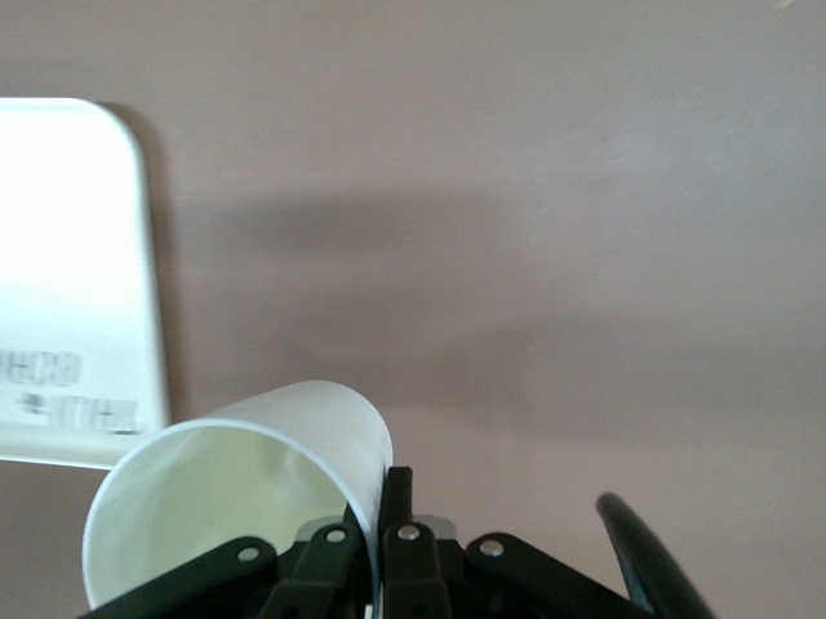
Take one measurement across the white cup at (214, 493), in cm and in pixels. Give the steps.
Real span ~ 7.4 cm
Endpoints: (95, 499), (381, 485)
Apparent span = sqrt((381 - 95)**2 + (499 - 485)**2) = 286 px
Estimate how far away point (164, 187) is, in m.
0.28
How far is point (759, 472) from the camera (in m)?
0.27
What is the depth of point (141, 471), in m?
0.14
